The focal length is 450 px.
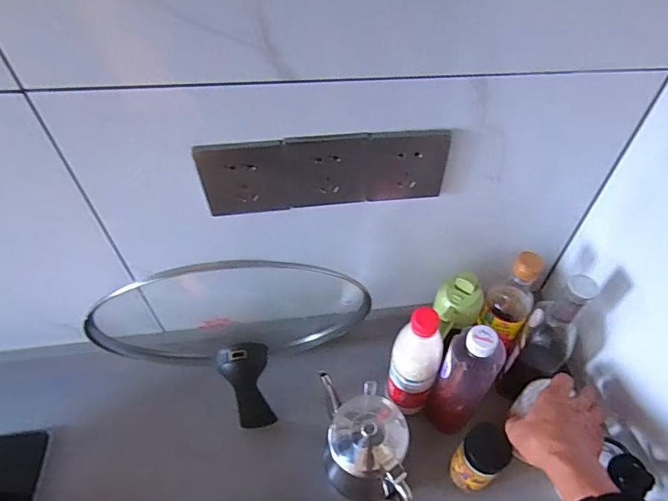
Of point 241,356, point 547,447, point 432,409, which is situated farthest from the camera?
point 432,409

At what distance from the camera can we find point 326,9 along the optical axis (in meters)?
0.544

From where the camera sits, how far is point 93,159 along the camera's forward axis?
48.1 cm

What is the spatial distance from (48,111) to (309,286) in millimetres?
340

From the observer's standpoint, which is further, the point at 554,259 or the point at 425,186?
the point at 554,259

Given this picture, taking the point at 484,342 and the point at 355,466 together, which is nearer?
the point at 484,342

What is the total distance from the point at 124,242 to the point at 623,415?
26.00 inches

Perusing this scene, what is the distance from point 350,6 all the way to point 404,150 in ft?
0.694

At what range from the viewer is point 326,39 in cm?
56.1

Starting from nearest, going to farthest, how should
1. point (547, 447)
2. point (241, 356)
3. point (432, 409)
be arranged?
point (547, 447) < point (241, 356) < point (432, 409)

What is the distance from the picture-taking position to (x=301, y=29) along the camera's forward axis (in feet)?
1.809

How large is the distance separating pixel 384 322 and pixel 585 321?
0.978ft

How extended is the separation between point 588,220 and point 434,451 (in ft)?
1.276

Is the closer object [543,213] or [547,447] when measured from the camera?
[547,447]

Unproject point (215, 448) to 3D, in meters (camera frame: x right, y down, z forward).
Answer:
(-0.213, 0.359, 0.846)

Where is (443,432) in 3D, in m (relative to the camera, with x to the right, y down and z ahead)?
(0.157, 0.261, 0.639)

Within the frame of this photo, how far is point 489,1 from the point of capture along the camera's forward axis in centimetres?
52.5

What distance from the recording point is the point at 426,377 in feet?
1.852

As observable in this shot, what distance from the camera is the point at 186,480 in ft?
2.665

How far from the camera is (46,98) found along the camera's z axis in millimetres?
409

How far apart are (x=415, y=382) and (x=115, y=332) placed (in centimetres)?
40.5

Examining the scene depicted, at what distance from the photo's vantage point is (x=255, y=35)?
0.538 m

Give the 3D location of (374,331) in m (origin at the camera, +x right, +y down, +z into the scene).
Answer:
(0.067, 0.132, 0.738)
